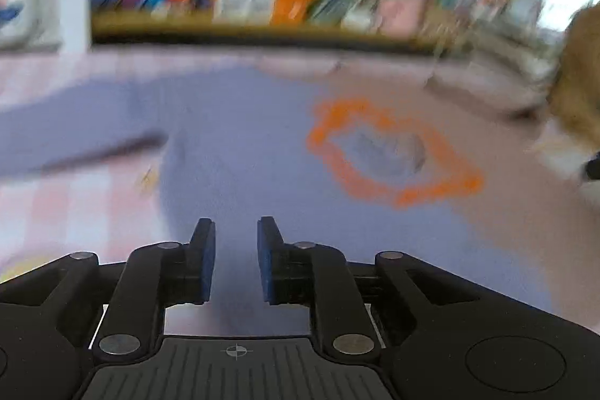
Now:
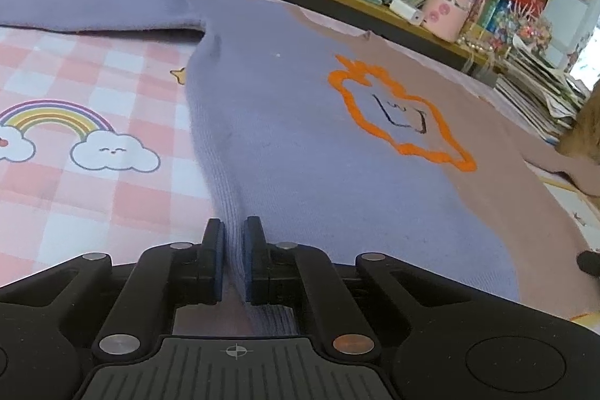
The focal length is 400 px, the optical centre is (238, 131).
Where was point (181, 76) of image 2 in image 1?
[149, 179]
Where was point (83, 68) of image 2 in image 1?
[52, 201]
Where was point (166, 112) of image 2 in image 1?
[141, 226]
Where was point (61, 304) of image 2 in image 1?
on the gripper
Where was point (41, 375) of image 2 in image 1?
on the gripper
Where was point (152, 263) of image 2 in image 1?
on the gripper
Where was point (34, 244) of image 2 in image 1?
out of view
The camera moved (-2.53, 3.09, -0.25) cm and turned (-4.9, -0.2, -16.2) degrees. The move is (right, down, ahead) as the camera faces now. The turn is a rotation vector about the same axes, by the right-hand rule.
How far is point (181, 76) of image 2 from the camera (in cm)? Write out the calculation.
In image 1: (149, 179)
Lens distortion: small
Without the rotation = (149, 179) rotated by (4.9, 0.2, 16.2) degrees = (146, 119)
Parallax in y = 119 - 76 = 43 px
Pixels from centre = 119 - 131 = -12 px
Depth = (focal length · move down - pixels from centre · move ahead) / parallax = (400 · 3.09 - (-12) · (-0.25)) / 43 = (1236 - 3) / 43 = 1233 / 43 = 28.7 cm
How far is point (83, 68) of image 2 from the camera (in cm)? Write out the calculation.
In image 1: (52, 201)
Lens distortion: too large to triangulate
Depth ≈ 24.6 cm
